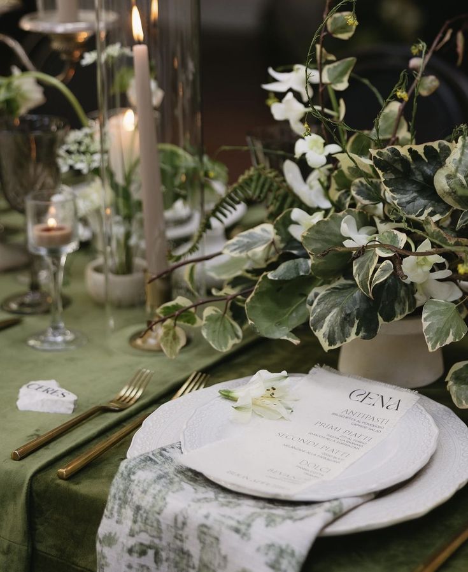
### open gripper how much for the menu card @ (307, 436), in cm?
The true width of the menu card @ (307, 436) is 8.3 centimeters.

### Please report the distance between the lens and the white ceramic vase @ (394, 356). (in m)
Seen from the camera, the white ceramic vase @ (394, 356) lies at a depth of 1.170 meters.

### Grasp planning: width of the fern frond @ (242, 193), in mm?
The fern frond @ (242, 193) measures 52 millimeters across.

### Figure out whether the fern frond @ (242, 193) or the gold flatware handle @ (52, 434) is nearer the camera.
In the comparison between the gold flatware handle @ (52, 434) and the fern frond @ (242, 193), the closer to the camera is the gold flatware handle.

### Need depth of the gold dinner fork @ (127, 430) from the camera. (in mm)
Seen from the camera, the gold dinner fork @ (127, 430) lies at a depth of 1089 millimeters.

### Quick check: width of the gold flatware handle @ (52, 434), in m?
The gold flatware handle @ (52, 434) is roughly 0.009 meters across.

